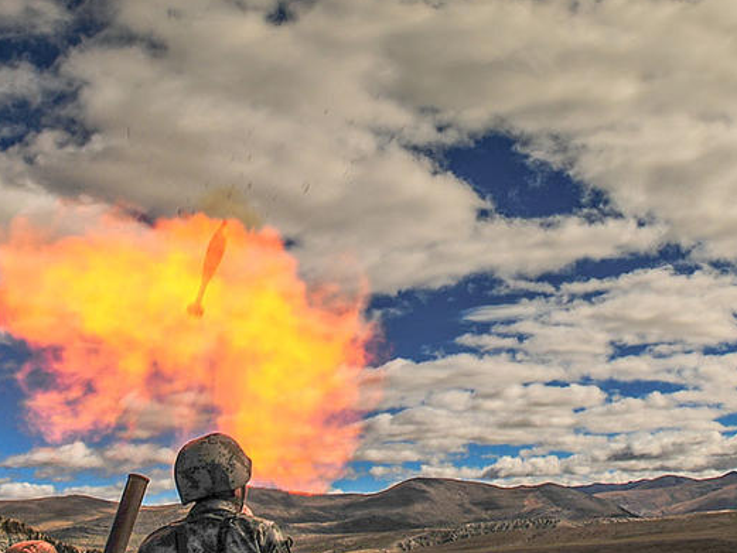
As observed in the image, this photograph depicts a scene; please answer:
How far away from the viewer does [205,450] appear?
7894mm

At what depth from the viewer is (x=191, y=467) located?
25.6ft

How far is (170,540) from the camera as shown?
738 centimetres

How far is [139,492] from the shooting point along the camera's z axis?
952cm

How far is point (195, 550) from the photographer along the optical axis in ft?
23.8

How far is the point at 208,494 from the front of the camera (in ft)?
25.3

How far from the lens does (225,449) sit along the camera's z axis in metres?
7.92

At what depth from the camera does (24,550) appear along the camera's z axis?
9779 millimetres
